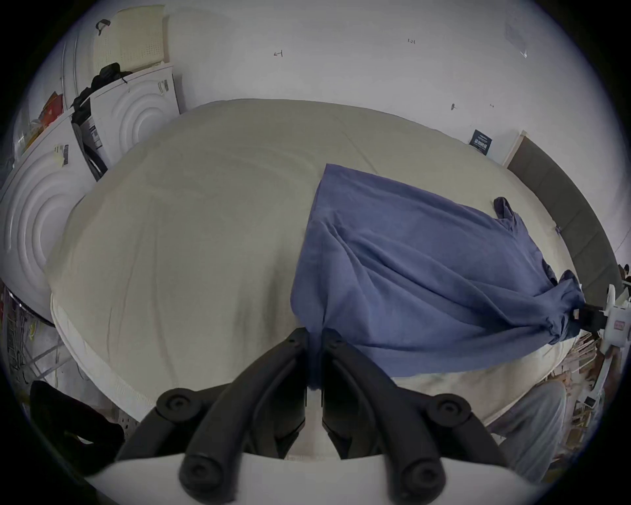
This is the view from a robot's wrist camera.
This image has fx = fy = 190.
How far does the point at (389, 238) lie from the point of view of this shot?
21.5 centimeters
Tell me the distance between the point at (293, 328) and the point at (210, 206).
20.0 centimeters
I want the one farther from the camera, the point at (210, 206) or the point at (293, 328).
the point at (210, 206)
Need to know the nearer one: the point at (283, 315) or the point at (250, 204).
the point at (283, 315)
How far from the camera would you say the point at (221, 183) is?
26.2 centimeters
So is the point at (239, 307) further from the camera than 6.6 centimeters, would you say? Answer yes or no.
yes
